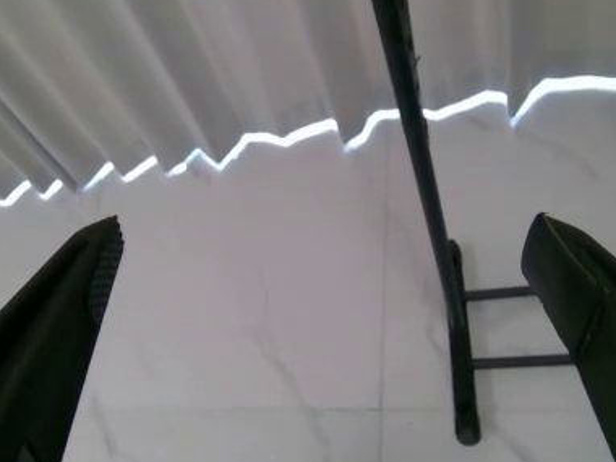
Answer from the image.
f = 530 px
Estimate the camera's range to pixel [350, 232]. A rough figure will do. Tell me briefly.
Somewhere near 1.2m.
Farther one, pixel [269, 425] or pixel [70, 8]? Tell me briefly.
Pixel [70, 8].
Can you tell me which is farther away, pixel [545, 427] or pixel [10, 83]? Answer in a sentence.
Pixel [10, 83] lies farther out.
